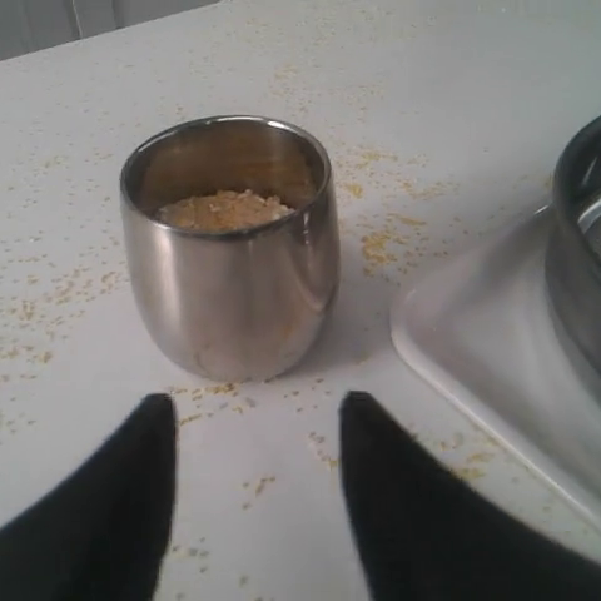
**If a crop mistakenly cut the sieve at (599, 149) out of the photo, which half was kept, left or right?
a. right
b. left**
b

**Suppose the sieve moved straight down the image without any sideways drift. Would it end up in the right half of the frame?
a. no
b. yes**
b

